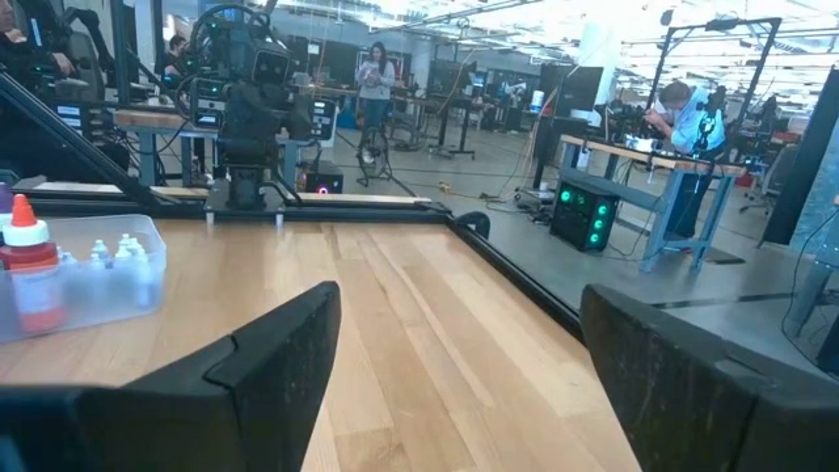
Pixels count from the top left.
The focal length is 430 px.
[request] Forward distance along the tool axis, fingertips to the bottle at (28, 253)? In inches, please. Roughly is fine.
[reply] approximately 9 in
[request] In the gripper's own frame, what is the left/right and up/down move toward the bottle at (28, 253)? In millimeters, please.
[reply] 335 mm to the left and 81 mm down
